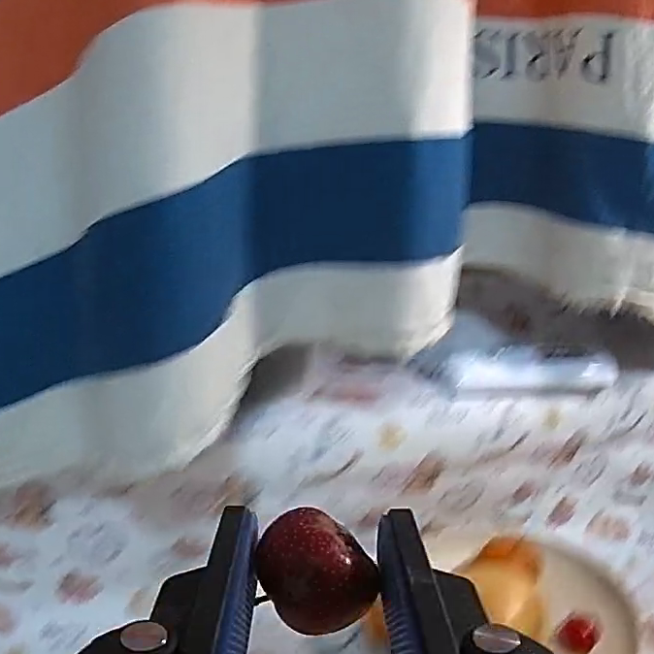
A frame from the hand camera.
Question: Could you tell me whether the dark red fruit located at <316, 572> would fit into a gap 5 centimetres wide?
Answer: yes

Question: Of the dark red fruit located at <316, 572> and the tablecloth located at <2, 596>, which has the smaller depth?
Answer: dark red fruit

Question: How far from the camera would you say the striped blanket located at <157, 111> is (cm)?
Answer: 20.9

